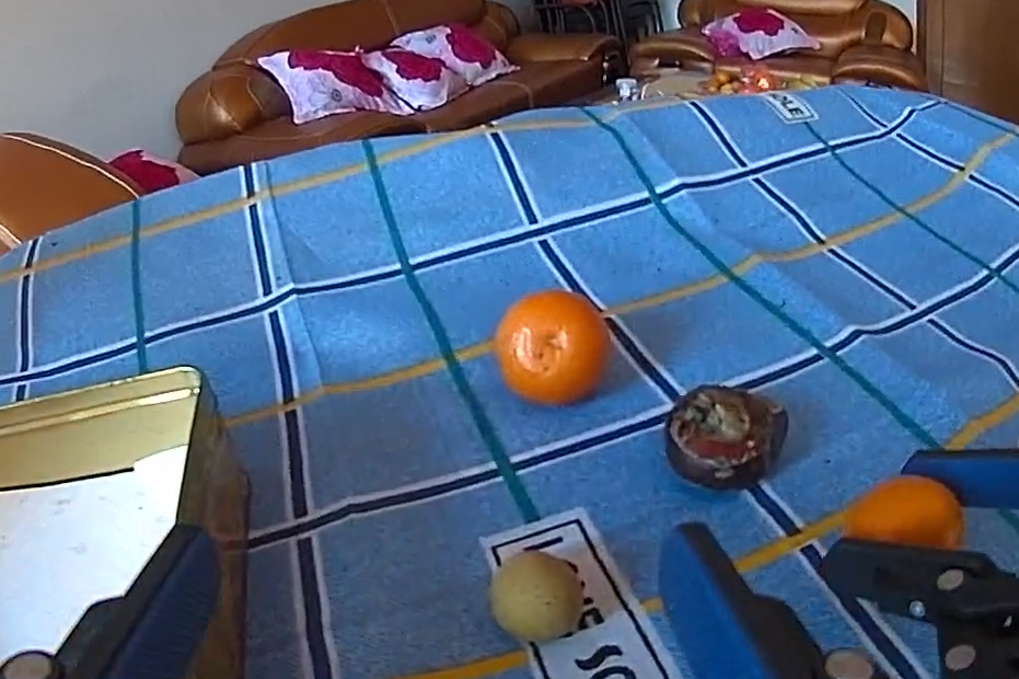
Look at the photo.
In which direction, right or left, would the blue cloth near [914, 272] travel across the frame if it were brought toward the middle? left
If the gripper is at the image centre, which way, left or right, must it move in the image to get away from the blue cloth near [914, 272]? left
